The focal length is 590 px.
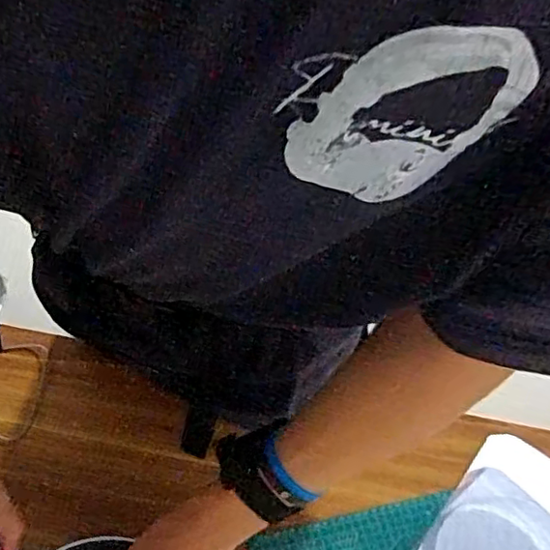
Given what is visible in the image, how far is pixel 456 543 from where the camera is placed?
0.71 m

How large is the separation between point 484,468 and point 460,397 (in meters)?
0.40

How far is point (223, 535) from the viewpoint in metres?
0.44

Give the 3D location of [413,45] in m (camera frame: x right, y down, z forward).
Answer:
(0.041, -0.071, 0.221)

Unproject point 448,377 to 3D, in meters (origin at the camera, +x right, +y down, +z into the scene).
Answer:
(0.107, 0.069, 0.396)

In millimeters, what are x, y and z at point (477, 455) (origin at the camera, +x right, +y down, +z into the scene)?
(249, 235, 776)

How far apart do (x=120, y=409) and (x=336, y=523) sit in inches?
12.07

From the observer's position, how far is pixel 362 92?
0.24m

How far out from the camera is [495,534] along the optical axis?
2.379 ft

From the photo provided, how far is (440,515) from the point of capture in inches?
28.31

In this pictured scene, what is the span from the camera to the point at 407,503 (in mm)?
730

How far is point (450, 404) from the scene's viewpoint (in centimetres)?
39.5

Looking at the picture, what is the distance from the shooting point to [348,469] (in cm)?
41.2

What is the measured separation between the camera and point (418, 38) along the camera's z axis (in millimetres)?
220

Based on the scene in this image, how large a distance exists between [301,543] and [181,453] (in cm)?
18.1
